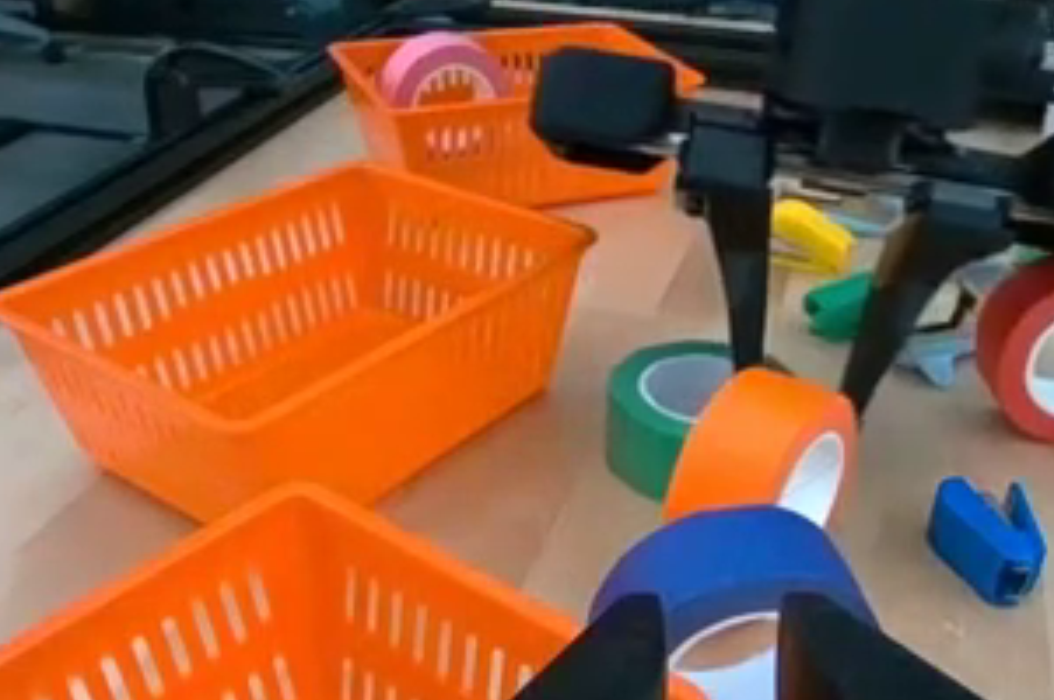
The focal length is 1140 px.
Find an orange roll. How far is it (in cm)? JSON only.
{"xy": [775, 432], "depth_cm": 27.6}
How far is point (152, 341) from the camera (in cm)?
36.4
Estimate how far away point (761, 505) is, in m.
0.27
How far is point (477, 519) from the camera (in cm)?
33.6
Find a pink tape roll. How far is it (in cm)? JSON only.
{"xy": [439, 68], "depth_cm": 54.4}
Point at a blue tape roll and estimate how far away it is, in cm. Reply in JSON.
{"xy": [726, 558], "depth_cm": 23.2}
